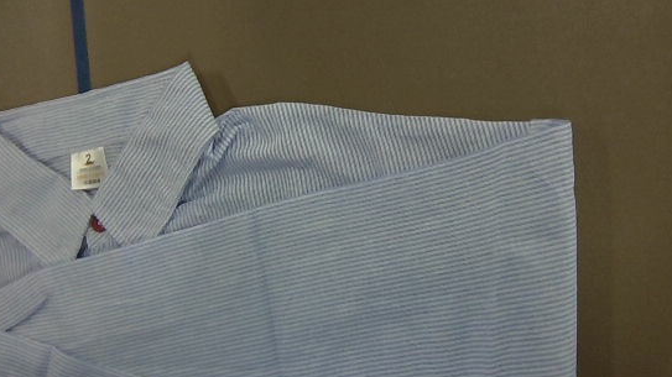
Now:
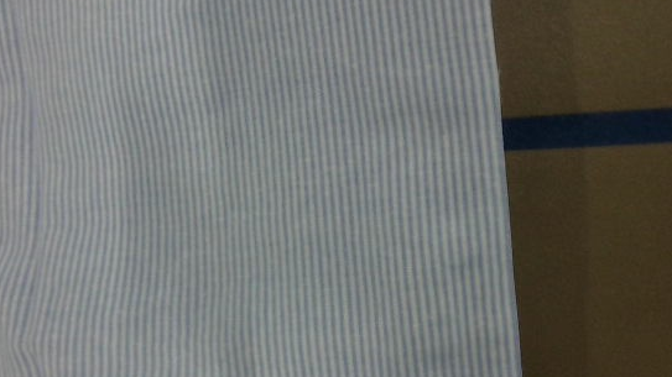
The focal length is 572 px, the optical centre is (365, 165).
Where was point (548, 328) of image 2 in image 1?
out of view
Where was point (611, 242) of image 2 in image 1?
out of view
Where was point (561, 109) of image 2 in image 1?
out of view
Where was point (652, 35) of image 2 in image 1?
out of view
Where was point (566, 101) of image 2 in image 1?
out of view
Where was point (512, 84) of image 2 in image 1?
out of view
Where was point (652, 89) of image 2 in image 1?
out of view
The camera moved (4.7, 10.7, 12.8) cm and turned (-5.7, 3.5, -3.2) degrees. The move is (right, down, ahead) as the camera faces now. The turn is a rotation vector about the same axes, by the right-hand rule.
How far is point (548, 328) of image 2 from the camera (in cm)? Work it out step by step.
In image 1: out of view, so can't triangulate
Depth by eye ≈ 17.1 cm
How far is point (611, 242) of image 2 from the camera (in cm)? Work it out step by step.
In image 1: out of view, so can't triangulate
Depth by eye ≈ 16.6 cm
